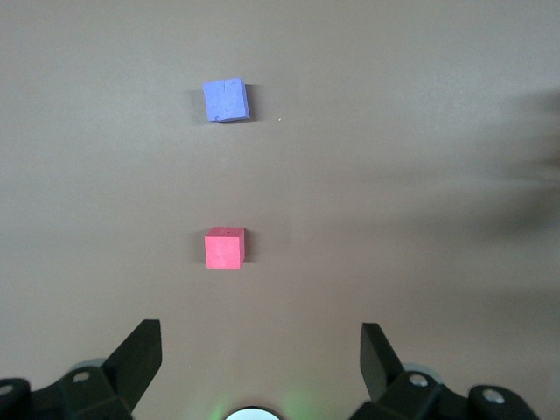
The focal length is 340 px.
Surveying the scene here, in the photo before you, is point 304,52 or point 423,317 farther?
point 423,317

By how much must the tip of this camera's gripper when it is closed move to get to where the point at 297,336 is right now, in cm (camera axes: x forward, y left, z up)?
(51.6, -4.1, -18.4)

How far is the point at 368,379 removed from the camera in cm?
13.4

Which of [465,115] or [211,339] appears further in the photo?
[211,339]

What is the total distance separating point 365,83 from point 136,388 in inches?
22.25

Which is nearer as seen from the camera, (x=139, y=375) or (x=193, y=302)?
(x=139, y=375)

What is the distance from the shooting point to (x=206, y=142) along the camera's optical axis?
0.600m

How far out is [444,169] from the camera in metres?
0.602

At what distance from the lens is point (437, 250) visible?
63.6 cm

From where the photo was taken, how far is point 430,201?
0.616m

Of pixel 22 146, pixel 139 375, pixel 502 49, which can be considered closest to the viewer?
pixel 139 375

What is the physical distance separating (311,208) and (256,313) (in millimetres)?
237

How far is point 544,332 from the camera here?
66.9 cm

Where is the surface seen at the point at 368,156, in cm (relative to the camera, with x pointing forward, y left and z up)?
(60.0, -15.2, 10.2)

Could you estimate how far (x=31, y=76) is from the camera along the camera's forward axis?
1.899 ft

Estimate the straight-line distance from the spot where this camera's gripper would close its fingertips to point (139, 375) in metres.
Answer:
0.057

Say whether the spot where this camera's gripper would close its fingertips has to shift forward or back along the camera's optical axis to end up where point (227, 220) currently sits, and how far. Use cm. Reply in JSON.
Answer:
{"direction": "forward", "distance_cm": 46.7}

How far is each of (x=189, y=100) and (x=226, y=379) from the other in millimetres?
558

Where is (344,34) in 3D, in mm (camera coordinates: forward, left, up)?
(556, -102, 296)

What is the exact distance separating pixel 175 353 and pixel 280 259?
29.9 cm

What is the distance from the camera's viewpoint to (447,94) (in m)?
0.574

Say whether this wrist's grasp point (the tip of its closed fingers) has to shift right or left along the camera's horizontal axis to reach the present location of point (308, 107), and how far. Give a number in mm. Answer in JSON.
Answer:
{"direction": "right", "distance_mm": 55}

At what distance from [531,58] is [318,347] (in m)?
0.643

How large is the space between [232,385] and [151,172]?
46.5 cm

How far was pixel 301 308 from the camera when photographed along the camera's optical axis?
0.667 m

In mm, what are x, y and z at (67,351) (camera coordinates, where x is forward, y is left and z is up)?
(698, 447, -286)

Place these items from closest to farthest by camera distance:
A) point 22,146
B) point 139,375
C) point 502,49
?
point 139,375 < point 502,49 < point 22,146
